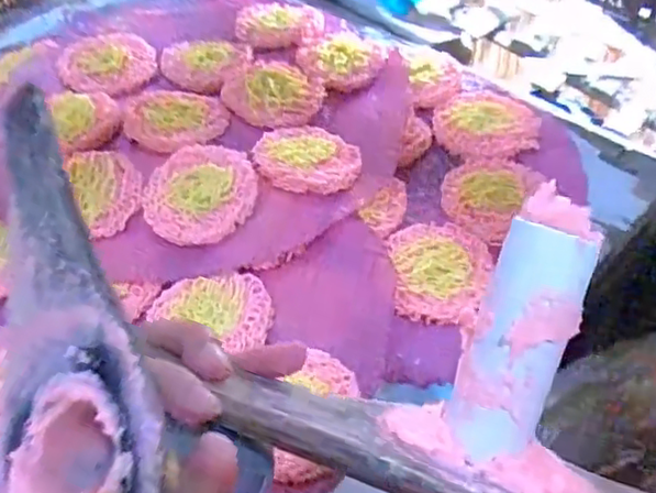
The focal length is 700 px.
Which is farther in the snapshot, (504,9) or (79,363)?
(504,9)

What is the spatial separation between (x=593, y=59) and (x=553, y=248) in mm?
719

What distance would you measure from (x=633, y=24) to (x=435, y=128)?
0.303 m

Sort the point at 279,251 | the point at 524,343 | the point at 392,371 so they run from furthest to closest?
the point at 279,251
the point at 392,371
the point at 524,343

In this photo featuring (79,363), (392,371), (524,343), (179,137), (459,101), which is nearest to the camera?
(79,363)

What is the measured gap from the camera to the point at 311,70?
0.592m

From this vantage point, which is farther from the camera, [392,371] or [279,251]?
[279,251]

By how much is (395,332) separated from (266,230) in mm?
114

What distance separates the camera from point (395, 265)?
459mm

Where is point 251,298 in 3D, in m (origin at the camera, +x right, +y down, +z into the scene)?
(-0.049, 0.033, 0.447)

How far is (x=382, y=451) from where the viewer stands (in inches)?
9.52

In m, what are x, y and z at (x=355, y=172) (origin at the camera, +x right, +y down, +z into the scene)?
(0.020, -0.054, 0.516)

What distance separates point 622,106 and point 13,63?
65.9cm

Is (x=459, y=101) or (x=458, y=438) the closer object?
(x=458, y=438)

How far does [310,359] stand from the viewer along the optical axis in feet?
1.371

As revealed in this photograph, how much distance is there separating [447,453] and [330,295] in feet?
0.694

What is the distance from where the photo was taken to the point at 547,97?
839mm

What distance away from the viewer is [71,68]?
589 mm

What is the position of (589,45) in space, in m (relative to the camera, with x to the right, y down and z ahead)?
(0.323, -0.248, 0.875)

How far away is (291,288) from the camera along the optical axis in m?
0.453

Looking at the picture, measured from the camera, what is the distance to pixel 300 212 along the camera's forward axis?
48.3cm

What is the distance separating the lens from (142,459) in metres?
0.192
